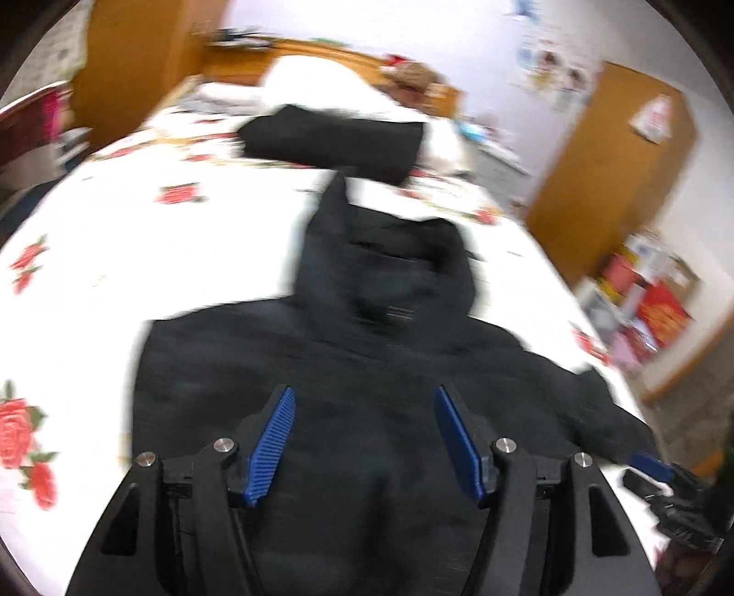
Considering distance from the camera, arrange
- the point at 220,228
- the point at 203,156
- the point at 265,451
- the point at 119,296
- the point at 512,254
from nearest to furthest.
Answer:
the point at 265,451 → the point at 119,296 → the point at 220,228 → the point at 203,156 → the point at 512,254

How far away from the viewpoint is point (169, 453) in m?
0.134

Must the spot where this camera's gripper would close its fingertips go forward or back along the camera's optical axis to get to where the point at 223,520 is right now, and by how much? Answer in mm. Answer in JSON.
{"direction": "back", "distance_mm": 87}

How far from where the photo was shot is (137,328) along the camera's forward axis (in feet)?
0.780

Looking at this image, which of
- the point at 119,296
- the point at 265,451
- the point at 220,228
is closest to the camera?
the point at 265,451

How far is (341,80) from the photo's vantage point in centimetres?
79.9

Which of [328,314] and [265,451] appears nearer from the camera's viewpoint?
[265,451]

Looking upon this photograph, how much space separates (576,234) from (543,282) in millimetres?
1390

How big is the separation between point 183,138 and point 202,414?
3.035ft

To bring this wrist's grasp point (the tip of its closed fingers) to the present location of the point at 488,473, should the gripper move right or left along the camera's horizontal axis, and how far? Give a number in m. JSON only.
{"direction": "right", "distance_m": 0.034}

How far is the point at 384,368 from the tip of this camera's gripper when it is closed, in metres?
0.134

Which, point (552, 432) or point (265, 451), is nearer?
point (265, 451)

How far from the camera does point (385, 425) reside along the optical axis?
0.219 metres

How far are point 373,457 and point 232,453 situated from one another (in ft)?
0.498

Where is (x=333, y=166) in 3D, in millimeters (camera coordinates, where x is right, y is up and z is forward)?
(-77, 392, 674)

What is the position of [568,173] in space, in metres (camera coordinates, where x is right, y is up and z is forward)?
(1.540, 1.050, 1.490)

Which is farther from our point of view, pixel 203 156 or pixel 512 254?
pixel 512 254

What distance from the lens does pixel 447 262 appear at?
36.4 cm

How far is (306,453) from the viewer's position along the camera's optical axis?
178 mm

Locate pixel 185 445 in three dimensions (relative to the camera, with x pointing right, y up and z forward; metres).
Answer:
(-0.115, -0.086, 0.143)

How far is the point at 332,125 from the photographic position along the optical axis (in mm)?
638

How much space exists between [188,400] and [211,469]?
0.135 m

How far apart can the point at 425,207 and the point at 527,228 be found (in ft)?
5.751

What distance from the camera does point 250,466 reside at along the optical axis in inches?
2.56

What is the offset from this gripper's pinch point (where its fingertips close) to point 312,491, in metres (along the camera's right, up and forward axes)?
(-0.033, -0.084, 0.030)

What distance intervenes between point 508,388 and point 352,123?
29.78 inches

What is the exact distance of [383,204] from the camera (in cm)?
63.5
